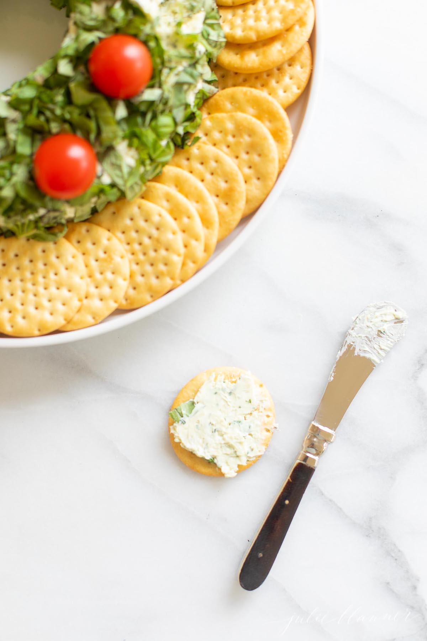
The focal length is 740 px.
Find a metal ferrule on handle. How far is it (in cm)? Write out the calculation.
Position in the image: (315, 444)
Endpoints: (304, 464), (325, 427)
Size in pixels = √((325 - 304)² + (464 - 427)²) = 43 px
Actual size ≈ 2.1 cm
Depth = focal length × actual size / size in pixels = 740 × 2.1 / 43 = 36.1 cm
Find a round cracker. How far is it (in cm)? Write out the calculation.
Position in the image: (191, 395)
Endpoints: (192, 469), (238, 368)
Size in pixels = √((238 - 192)² + (469 - 368)²) = 111 px
Actual size ≈ 5.5 cm
Depth = focal length × actual size / size in pixels = 740 × 5.5 / 111 = 36.7 cm
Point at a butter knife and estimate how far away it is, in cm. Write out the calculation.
Position in the image: (323, 427)
Endpoints: (244, 586), (387, 304)
Size in pixels = √((387 - 244)² + (586 - 304)²) = 316 px
Actual size ≈ 15.6 cm
Depth = focal length × actual size / size in pixels = 740 × 15.6 / 316 = 36.5 cm
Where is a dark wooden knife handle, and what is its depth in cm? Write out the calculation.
Position in the image: (274, 527)
Endpoints: (245, 589), (305, 464)
Size in pixels = √((305 - 245)² + (589 - 464)²) = 139 px
Actual size ≈ 6.8 cm
Depth = focal length × actual size / size in pixels = 740 × 6.8 / 139 = 36.2 cm
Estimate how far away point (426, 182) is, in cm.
37.5
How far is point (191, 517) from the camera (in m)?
0.374
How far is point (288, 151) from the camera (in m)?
0.336
